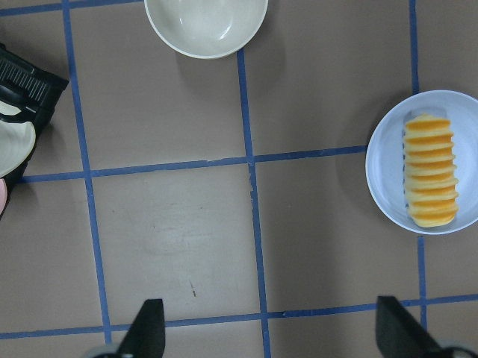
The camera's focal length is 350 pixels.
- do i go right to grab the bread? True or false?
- true
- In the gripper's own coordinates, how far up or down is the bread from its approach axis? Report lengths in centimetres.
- About 2.3 cm up.
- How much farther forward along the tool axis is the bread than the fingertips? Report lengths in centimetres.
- Around 30.7 cm forward.
